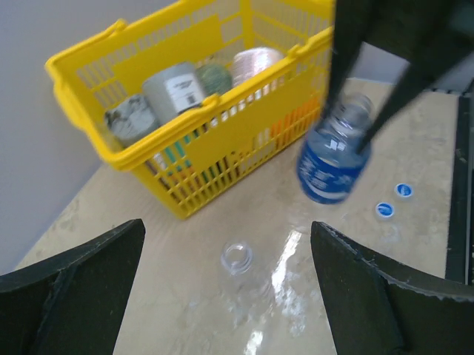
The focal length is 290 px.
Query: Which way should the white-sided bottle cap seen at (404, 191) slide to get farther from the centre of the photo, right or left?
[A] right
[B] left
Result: A
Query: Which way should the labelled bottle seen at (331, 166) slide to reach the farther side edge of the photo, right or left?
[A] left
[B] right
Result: A
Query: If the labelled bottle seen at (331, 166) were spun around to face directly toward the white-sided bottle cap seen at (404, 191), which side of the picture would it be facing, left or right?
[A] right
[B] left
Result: A
